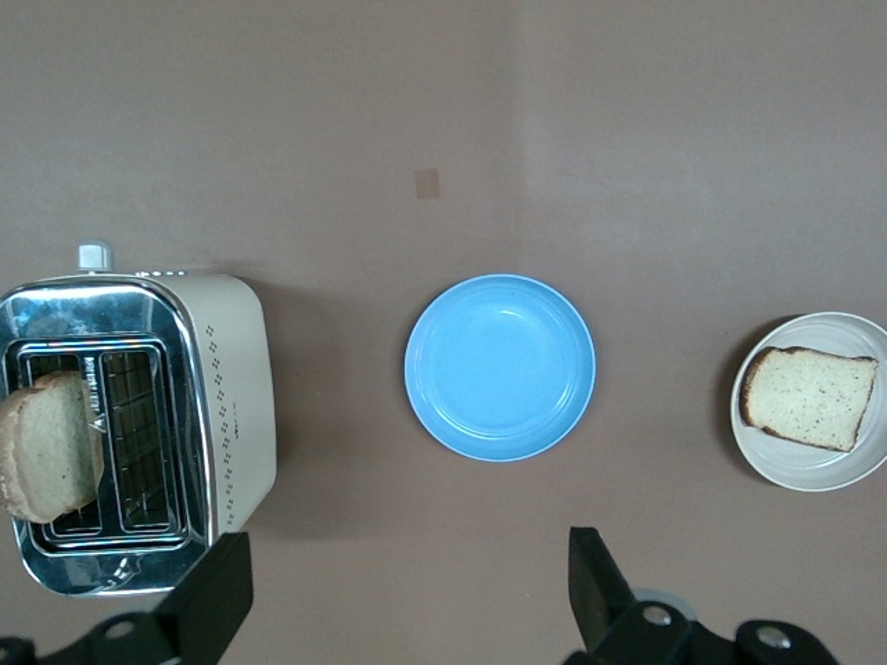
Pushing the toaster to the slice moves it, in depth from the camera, farther
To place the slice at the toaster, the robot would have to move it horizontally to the left in the image.
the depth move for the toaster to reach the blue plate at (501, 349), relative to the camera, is farther
